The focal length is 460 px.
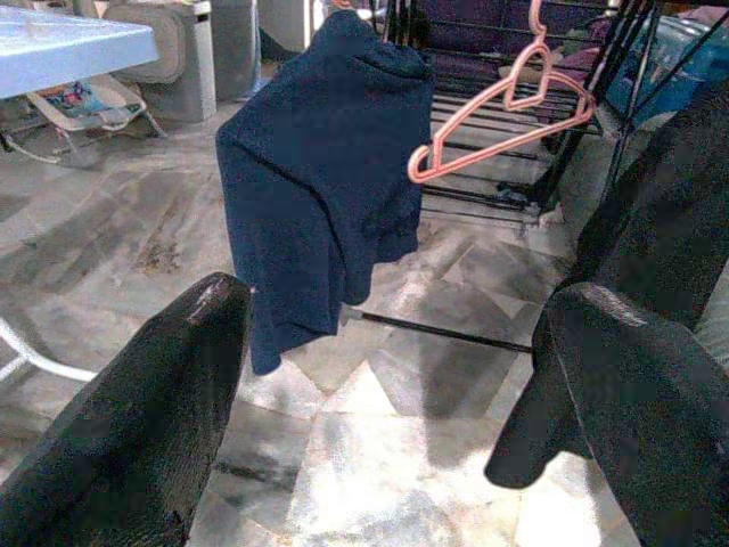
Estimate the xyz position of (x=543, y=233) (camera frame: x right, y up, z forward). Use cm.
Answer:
(55.7, 11.4, 142.2)

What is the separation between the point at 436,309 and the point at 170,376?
108.2 centimetres

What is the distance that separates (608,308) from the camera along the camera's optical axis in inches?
3.28

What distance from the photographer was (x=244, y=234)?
1.468 feet

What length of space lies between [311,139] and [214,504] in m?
0.624

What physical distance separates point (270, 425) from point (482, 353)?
0.476 metres

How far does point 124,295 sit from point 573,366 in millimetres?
1203

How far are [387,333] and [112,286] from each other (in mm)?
694

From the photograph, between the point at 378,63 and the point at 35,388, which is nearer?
the point at 378,63

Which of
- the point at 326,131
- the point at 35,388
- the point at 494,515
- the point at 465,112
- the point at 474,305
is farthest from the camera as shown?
the point at 474,305

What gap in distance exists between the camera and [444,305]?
1136 mm

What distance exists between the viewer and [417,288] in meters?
1.184

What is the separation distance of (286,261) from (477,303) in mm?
762

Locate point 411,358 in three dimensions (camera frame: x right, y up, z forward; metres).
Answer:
(0.105, -0.192, 1.002)

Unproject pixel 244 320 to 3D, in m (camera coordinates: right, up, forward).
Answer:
(-0.024, -0.010, 0.093)

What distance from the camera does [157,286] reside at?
1.153 meters

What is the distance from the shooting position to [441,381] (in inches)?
37.62

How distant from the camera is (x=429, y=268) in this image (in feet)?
4.117

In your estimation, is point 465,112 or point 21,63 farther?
point 21,63

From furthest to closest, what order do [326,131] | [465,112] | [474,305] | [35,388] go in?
[474,305], [35,388], [326,131], [465,112]

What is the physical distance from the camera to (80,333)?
1021mm

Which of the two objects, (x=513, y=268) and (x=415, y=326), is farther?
(x=513, y=268)

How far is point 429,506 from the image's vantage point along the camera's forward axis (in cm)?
76.4
